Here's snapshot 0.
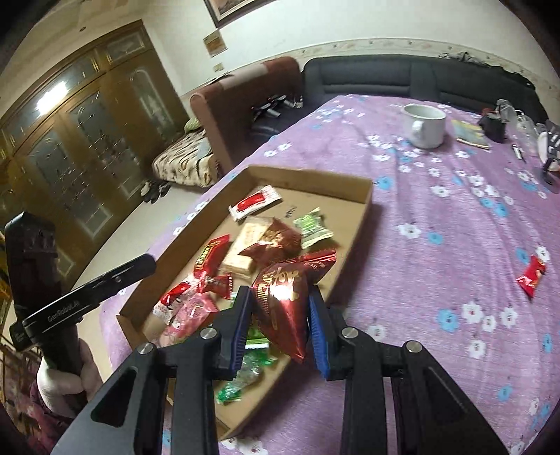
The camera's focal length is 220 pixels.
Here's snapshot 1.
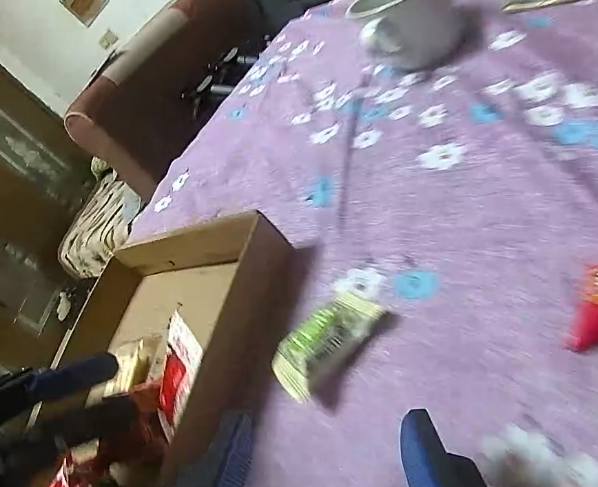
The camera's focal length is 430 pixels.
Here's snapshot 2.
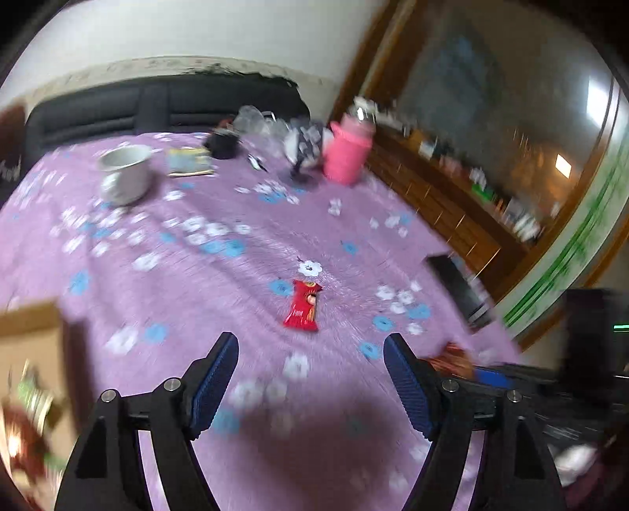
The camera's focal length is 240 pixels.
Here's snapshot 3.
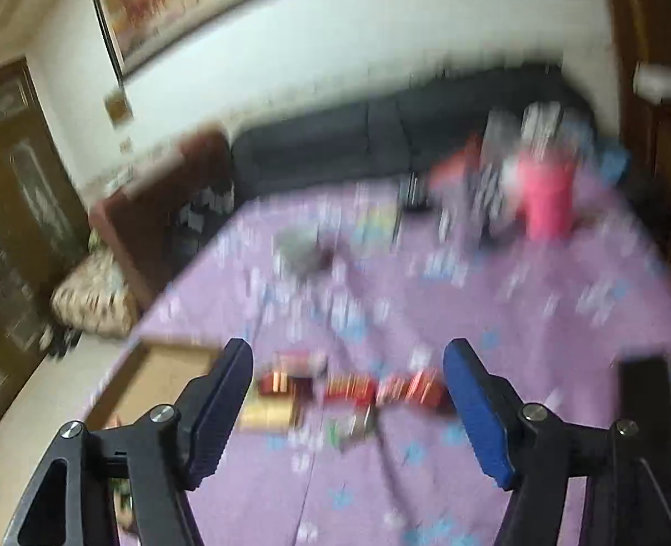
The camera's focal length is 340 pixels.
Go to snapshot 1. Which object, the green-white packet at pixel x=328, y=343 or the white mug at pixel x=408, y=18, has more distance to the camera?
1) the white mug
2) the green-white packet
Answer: 1
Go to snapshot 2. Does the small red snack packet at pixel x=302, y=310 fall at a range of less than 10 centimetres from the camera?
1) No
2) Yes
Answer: 1
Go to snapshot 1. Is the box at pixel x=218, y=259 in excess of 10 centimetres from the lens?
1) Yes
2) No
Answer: 1
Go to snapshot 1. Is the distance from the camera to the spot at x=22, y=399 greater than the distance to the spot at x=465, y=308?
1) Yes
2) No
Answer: 1
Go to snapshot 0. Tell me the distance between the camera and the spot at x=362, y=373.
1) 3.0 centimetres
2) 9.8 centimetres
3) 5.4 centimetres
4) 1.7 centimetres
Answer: 3
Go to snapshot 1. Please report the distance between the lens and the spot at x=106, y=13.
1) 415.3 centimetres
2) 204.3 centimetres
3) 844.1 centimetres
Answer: 2
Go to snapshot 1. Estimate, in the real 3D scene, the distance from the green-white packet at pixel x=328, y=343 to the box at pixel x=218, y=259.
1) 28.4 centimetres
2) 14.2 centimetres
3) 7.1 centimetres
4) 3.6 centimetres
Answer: 2
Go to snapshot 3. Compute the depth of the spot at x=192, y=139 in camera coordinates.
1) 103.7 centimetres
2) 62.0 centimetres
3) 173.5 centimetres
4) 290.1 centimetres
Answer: 3
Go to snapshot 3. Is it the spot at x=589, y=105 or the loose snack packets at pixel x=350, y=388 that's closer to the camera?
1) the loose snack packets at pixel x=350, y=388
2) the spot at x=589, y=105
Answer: 1
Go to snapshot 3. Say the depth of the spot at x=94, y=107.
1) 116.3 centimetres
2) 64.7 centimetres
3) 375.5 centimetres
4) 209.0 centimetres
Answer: 4
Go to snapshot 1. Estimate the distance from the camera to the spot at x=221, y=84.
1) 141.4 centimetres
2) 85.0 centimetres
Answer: 1
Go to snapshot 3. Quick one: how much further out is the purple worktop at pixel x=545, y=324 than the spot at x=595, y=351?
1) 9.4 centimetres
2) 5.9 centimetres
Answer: 2
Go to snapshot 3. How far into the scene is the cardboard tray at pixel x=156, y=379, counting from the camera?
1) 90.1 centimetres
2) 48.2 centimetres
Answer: 2
